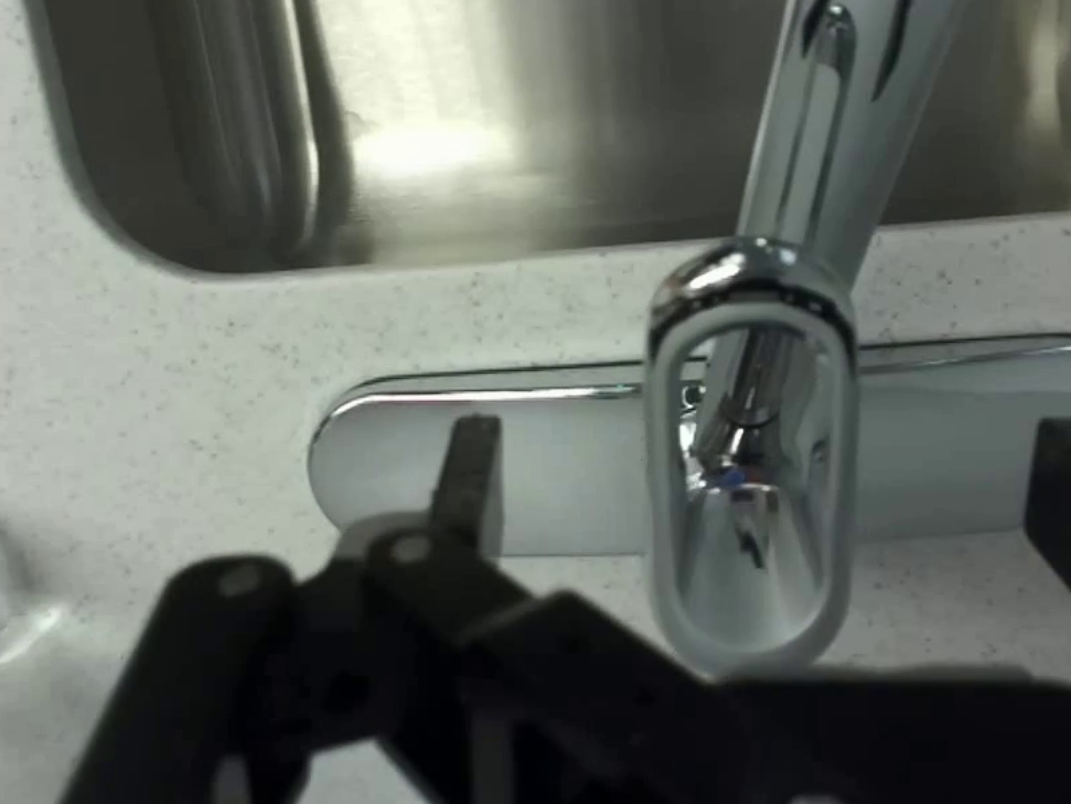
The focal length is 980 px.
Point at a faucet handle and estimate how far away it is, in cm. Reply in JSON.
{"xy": [749, 450], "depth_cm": 20.7}
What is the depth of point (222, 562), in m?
0.109
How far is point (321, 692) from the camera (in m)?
0.113
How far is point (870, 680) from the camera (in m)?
0.097
